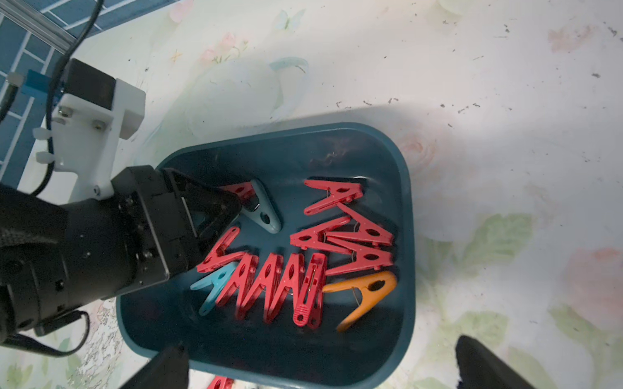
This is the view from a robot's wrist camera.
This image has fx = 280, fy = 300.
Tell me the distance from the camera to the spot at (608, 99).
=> 8.1 inches, roughly.
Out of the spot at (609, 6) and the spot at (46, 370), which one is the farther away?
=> My answer is the spot at (46, 370).
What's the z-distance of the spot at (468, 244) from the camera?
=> I'd say 8.4 inches.
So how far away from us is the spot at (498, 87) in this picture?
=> Estimated at 9.4 inches.
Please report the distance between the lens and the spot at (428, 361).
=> The spot at (428, 361) sits about 7.9 inches away.
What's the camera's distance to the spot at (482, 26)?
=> Maybe 10.2 inches.
